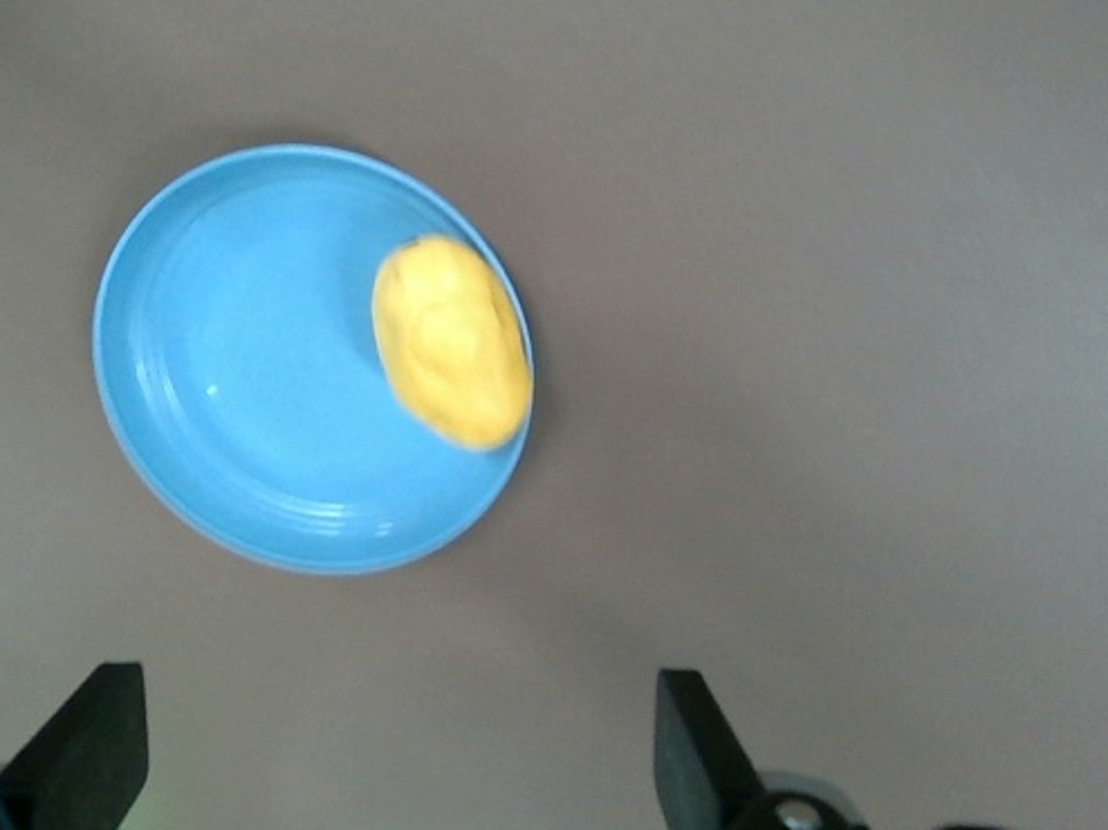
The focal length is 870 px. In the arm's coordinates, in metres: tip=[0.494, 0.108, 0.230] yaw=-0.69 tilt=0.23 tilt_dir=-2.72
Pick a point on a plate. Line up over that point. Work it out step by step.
Plate: pixel (270, 422)
Spot straight below the gripper: (480, 378)
Gap right in the picture ≈ -0.101 m
Gap up in the picture ≈ -0.041 m
Picture right, in the arm's axes = (cos(yaw), sin(yaw)) = (cos(-0.69), sin(-0.69)) = (0.771, -0.637)
Picture up, in the arm's axes = (-sin(yaw), cos(yaw)) = (0.637, 0.771)
Move = gap right × picture right + gap up × picture up = -0.101 × (0.771, -0.637) + (-0.041) × (0.637, 0.771) = (-0.104, 0.033) m
Target = tip + move = (0.494, 0.108) + (-0.104, 0.033) = (0.390, 0.141) m
Length of the move = √((-0.104)² + 0.033²) = 0.109 m
Lined up already (within 0.02 m)? 0.109 ≥ 0.02, so no
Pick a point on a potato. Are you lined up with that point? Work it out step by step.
Potato: pixel (454, 342)
Spot straight below the gripper: (480, 378)
Gap right in the picture ≈ -0.009 m
Gap up in the picture ≈ 0.014 m
Picture right, in the arm's axes = (cos(yaw), sin(yaw)) = (cos(-0.69), sin(-0.69)) = (0.771, -0.637)
Picture up, in the arm's axes = (-sin(yaw), cos(yaw)) = (0.637, 0.771)
Move = gap right × picture right + gap up × picture up = -0.009 × (0.771, -0.637) + 0.014 × (0.637, 0.771) = (0.002, 0.017) m
Target = tip + move = (0.494, 0.108) + (0.002, 0.017) = (0.496, 0.125) m
Length of the move = √(0.002² + 0.017²) = 0.017 m
Lined up (within 0.02 m)? 0.017 < 0.02, so yes
